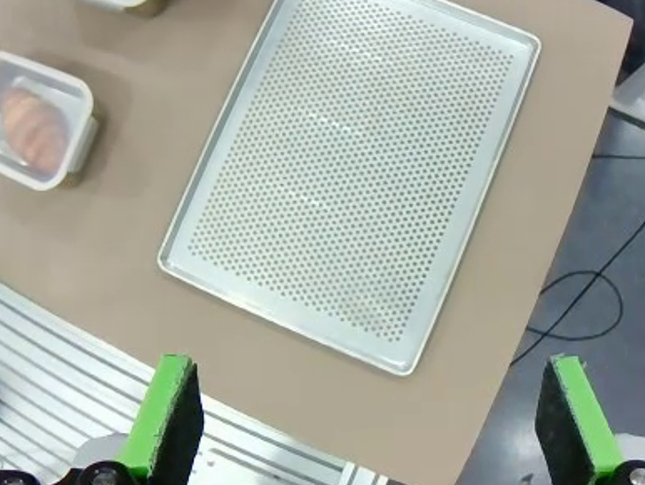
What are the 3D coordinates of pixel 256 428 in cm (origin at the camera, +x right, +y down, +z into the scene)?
(-9.1, 25.1, 79.0)

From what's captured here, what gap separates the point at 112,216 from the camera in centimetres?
69.0

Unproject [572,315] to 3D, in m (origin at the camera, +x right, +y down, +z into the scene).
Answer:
(0.643, 0.196, 1.472)

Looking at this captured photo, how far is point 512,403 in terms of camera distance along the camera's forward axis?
1467 millimetres

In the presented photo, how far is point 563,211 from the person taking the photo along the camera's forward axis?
0.624 meters

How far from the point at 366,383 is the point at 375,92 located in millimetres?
319

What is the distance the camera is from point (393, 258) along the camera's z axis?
2.114 feet

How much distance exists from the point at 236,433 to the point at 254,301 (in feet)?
0.786

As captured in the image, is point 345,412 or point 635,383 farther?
point 635,383

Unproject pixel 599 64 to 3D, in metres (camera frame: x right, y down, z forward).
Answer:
(0.319, -0.203, 0.628)

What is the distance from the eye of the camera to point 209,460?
78.9 centimetres

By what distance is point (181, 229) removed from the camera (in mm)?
677

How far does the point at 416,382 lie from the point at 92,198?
431 mm

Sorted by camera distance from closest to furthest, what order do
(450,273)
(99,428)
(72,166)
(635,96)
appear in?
(450,273) < (72,166) < (99,428) < (635,96)

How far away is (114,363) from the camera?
2.686ft

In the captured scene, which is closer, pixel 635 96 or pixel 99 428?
pixel 99 428

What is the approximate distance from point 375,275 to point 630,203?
112.9 centimetres

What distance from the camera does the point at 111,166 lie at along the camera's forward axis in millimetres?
693

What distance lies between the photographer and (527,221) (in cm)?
62.9

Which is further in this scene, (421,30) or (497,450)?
(497,450)

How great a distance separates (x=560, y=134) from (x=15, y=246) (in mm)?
671

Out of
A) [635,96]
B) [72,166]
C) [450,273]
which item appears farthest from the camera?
[635,96]

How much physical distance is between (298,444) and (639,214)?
1.159 meters
